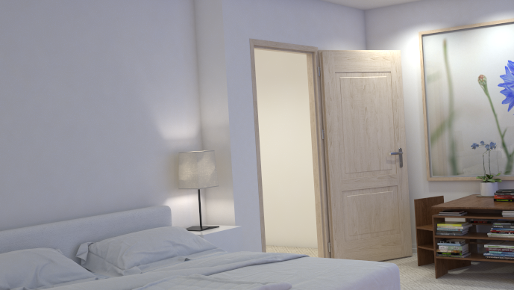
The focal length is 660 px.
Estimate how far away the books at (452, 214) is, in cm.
549.6
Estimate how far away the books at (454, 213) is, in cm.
549.6
